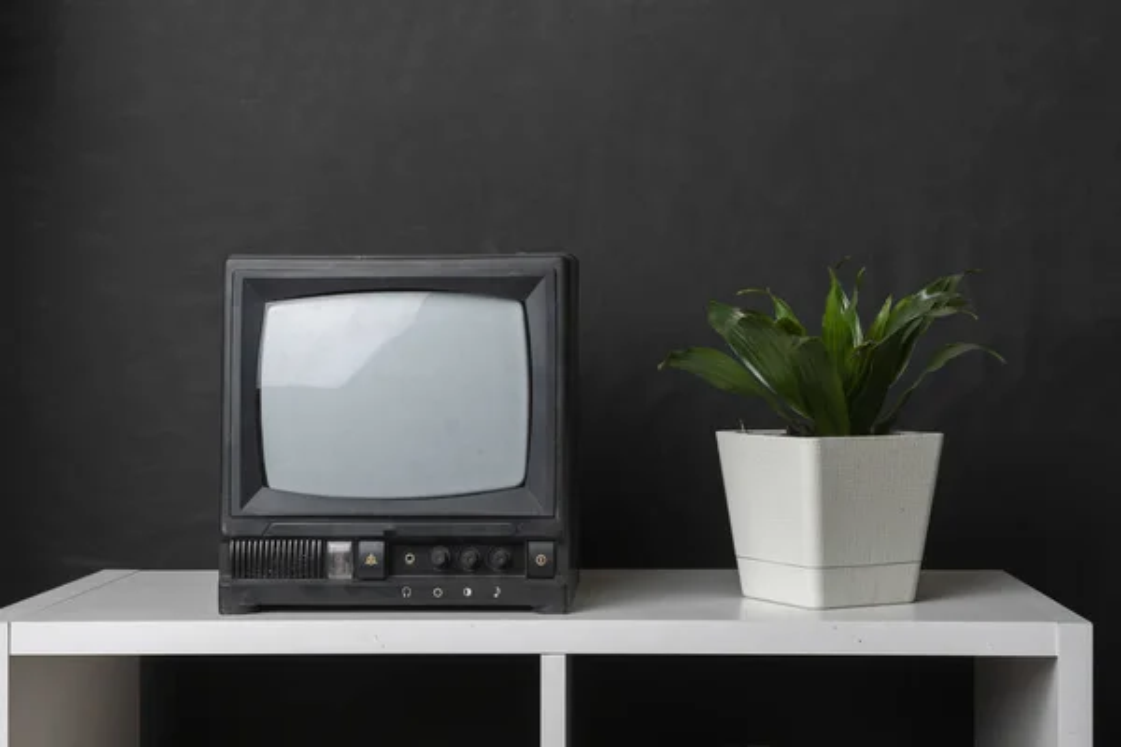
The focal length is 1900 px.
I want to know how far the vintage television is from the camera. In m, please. 1.37m
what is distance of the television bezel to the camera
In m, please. 1.37m
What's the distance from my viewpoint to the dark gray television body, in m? 1.36m
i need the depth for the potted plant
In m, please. 1.37m
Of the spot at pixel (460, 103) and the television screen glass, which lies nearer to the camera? the television screen glass
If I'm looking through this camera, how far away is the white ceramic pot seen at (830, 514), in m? 1.37m
